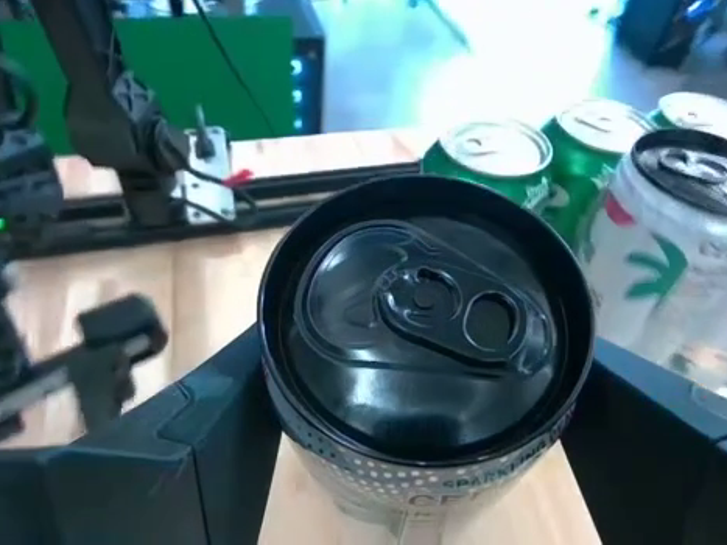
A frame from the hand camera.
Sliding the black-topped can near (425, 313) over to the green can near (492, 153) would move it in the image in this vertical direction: up.
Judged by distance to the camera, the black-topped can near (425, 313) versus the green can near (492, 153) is closer.
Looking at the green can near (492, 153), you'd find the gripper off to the left in this shot.
